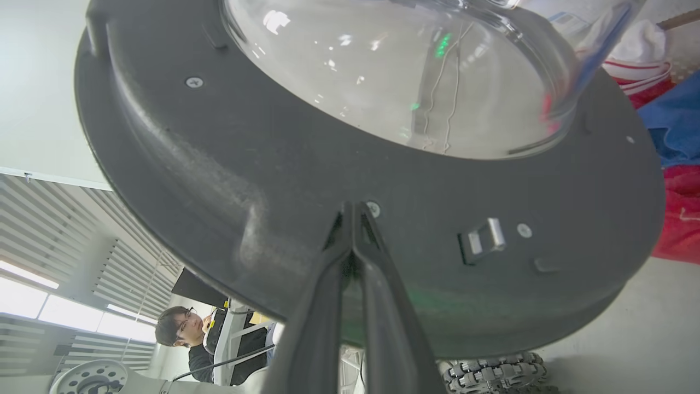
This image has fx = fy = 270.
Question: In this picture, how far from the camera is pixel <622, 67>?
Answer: Approximately 35.9 centimetres.

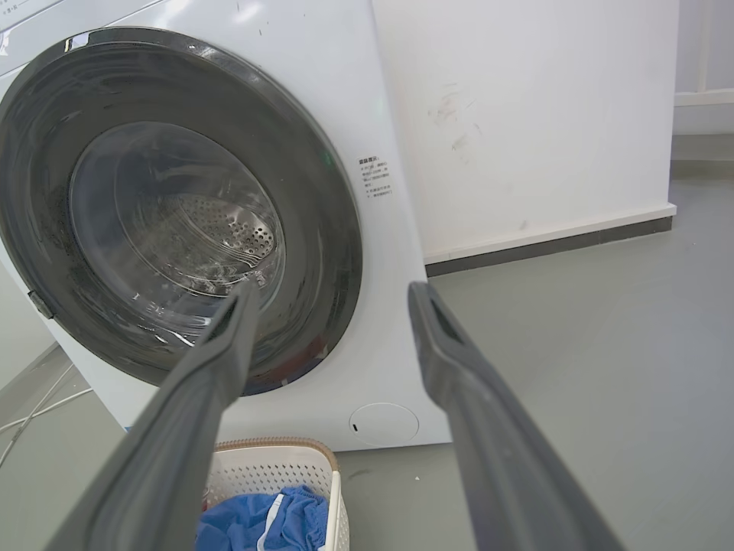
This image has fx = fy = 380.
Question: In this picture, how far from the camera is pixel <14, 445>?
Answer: Approximately 93.5 centimetres.

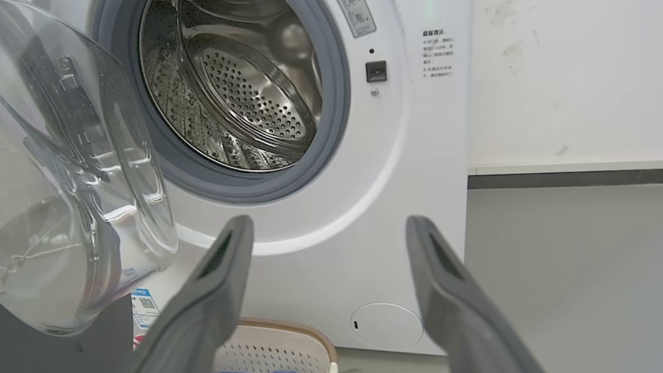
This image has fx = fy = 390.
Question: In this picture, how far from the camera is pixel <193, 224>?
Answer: Approximately 60.6 centimetres.

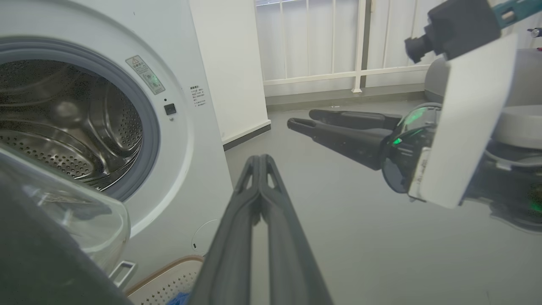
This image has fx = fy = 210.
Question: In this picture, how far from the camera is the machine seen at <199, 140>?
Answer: Approximately 51.3 centimetres.

